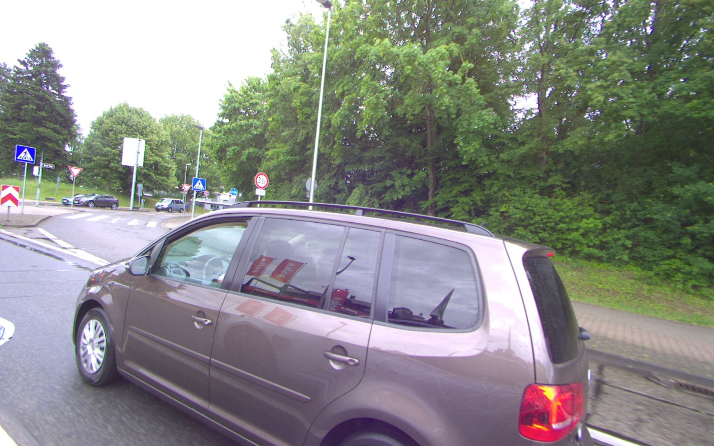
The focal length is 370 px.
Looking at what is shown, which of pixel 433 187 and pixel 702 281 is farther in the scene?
pixel 433 187

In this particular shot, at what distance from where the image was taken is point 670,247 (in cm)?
1252

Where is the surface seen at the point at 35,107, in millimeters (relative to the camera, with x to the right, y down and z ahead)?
(-43451, -16315, 49388)

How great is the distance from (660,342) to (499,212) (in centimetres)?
1107

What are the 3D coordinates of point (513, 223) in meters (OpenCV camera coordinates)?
(6.39, -0.38, 15.14)

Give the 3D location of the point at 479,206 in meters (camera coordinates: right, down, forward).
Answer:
(5.70, -1.18, 17.23)

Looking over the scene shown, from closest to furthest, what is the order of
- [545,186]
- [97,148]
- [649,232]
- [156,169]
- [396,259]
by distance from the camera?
[396,259] → [649,232] → [545,186] → [97,148] → [156,169]

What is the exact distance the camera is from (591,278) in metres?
13.2

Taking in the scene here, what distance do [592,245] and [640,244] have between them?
1407mm

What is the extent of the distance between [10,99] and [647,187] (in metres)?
68.2

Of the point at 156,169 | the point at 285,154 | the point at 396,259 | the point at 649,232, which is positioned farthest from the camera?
the point at 156,169

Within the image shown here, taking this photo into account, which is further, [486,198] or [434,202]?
[434,202]

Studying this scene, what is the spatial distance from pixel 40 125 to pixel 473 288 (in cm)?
7112

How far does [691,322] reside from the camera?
9.68 m

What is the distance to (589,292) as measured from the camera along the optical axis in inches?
545

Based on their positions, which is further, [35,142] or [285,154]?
[35,142]

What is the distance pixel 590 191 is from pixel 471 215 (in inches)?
210

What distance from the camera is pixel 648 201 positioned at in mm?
11929

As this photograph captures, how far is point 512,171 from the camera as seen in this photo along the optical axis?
52.9ft

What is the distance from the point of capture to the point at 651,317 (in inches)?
394

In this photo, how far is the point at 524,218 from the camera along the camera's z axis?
14.5 meters

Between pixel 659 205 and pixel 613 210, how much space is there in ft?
7.31

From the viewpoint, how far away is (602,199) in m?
15.9
